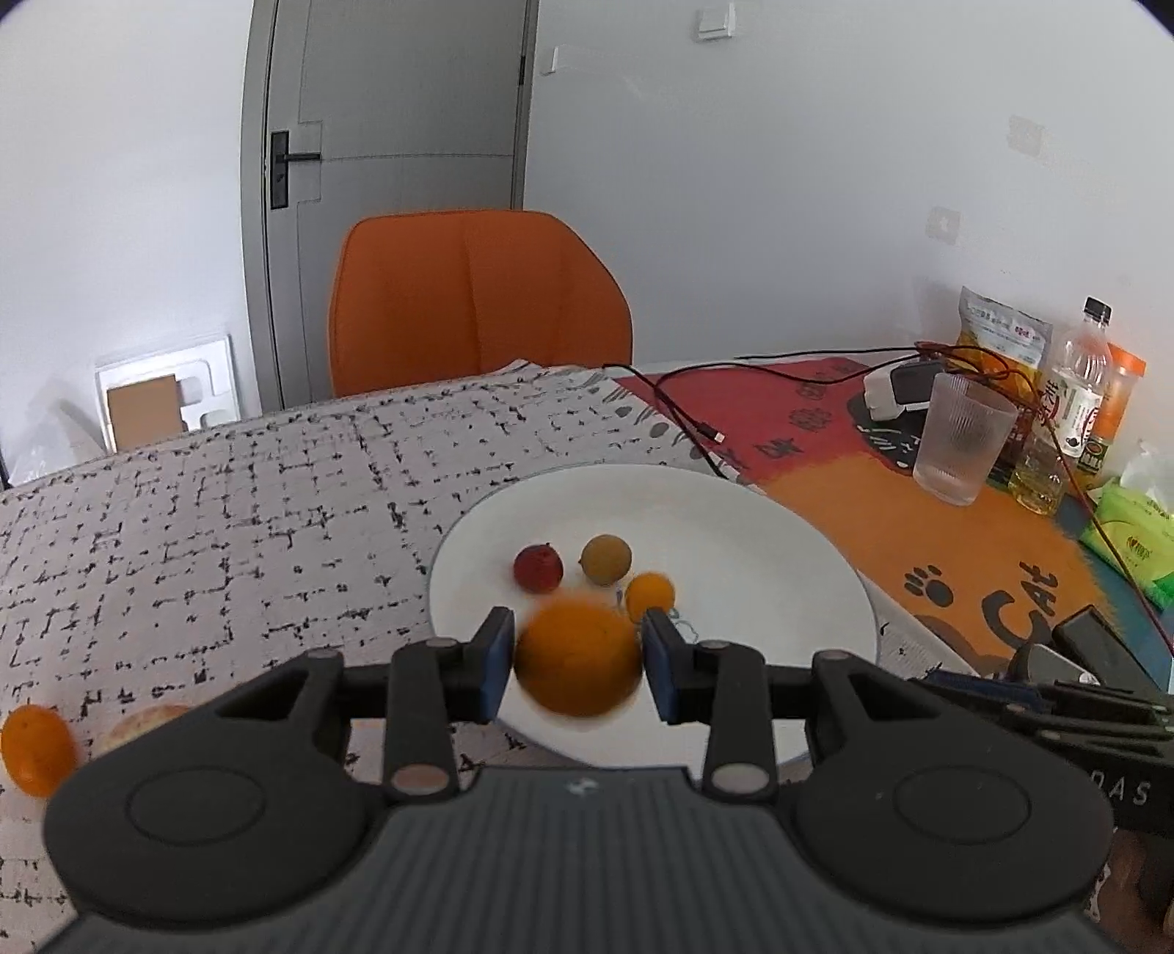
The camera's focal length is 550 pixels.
Prompt: Can I get the width of the brownish round fruit at (606, 560), in mm?
Response: 27mm

Prompt: Can I get the width of the red fruit at (538, 566), in mm?
Response: 25mm

Prompt: What's the z-distance of the white plate from the camera, in mm?
Response: 294mm

Prompt: Which is at less depth: the big orange or the orange mat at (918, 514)?
Response: The big orange

Prompt: Which one's further back, the orange chair or the brownish round fruit at (606, 560)?
Response: The orange chair

